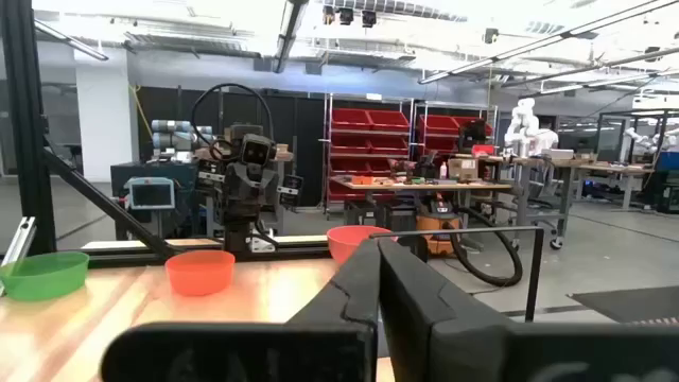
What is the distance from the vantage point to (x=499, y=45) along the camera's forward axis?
15.690 ft

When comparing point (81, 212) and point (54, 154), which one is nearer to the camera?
point (54, 154)

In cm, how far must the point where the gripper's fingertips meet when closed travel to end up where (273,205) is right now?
53.7

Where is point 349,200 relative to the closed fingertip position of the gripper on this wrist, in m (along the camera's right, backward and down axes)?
(0.069, -3.076, 0.045)

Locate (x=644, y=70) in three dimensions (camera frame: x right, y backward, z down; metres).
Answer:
(4.473, -4.996, -1.807)

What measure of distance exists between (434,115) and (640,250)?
8.838 ft

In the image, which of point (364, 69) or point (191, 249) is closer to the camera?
point (191, 249)

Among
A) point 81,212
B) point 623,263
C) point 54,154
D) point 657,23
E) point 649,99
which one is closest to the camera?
point 54,154

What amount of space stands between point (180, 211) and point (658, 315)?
3.397m

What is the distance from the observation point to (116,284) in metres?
0.598

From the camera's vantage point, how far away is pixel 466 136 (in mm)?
4301

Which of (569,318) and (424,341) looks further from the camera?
(569,318)

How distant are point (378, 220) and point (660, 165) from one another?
4.578 metres

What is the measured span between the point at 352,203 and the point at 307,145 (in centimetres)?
136.9

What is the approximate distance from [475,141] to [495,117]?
0.788 metres

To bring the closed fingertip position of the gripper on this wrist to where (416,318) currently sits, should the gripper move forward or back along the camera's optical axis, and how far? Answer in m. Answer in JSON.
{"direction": "back", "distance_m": 0.044}

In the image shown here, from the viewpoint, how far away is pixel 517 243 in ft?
10.891

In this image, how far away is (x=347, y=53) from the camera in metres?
4.959

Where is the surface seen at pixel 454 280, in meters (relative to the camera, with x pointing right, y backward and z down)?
(0.875, -2.631, 0.674)

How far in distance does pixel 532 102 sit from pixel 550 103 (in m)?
2.818

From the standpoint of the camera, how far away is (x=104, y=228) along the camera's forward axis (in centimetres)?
345.5

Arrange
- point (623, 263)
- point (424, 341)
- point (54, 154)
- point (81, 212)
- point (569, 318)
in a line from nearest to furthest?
point (424, 341), point (54, 154), point (569, 318), point (623, 263), point (81, 212)

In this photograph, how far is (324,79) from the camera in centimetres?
515.9

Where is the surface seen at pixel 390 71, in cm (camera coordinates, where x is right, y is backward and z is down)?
(76.6, -524.9, -186.5)

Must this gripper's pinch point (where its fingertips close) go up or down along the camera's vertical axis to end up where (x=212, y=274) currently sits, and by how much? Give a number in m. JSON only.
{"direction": "down", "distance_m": 0.118}

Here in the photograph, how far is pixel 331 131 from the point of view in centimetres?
412.7

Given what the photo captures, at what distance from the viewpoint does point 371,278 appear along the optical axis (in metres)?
0.075
